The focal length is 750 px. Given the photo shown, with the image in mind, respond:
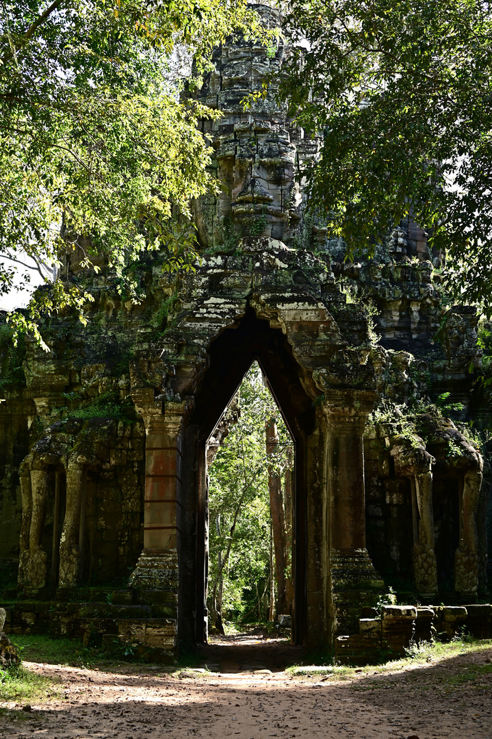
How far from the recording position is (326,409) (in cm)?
1198

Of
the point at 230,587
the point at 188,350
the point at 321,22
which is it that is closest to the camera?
the point at 321,22

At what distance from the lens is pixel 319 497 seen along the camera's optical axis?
13719mm

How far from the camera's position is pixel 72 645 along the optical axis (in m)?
11.2

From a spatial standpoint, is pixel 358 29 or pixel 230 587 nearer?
pixel 358 29

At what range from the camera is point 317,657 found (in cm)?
1148

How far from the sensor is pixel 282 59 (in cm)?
1656

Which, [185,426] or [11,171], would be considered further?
[185,426]

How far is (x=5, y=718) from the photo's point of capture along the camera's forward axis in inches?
233

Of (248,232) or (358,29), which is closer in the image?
(358,29)

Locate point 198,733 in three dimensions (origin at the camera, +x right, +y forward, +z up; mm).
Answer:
(-390, 6113, -2966)

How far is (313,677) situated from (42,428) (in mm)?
7999

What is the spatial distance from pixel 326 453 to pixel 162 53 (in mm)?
8042

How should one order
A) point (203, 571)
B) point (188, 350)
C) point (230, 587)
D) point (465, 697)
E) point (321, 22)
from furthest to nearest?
point (230, 587), point (203, 571), point (188, 350), point (321, 22), point (465, 697)

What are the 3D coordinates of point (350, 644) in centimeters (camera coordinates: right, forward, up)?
(146, 1053, -385)

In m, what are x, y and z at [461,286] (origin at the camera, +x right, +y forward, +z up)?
(2.71, 9.45, 1.05)

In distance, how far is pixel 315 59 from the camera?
980 centimetres

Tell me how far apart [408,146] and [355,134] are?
0.74 m

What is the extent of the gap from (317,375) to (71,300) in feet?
13.4

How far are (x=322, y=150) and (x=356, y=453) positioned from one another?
4.71 metres

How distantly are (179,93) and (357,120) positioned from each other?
8.84m

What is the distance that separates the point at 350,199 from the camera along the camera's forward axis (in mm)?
10328

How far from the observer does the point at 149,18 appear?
9.28 meters
